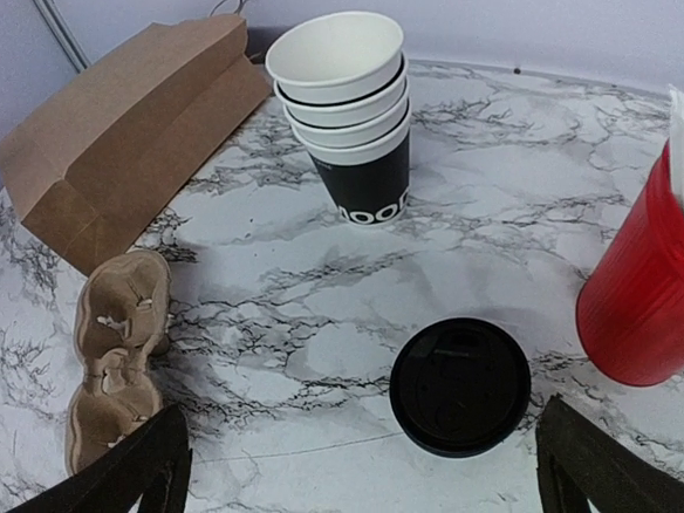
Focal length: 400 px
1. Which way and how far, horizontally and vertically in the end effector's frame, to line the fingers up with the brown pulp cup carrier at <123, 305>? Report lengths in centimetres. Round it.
23 centimetres left, 13 centimetres down.
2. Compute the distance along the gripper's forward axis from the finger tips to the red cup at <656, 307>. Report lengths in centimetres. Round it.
7 centimetres.
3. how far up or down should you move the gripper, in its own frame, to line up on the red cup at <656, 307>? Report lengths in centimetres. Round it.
2 centimetres down.
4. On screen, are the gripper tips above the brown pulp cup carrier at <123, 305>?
No.
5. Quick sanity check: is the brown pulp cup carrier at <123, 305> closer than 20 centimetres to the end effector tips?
No.
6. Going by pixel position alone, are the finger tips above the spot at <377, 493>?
Yes.
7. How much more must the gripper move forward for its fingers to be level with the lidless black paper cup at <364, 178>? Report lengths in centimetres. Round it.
21 centimetres.
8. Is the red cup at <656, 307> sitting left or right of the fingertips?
Right.
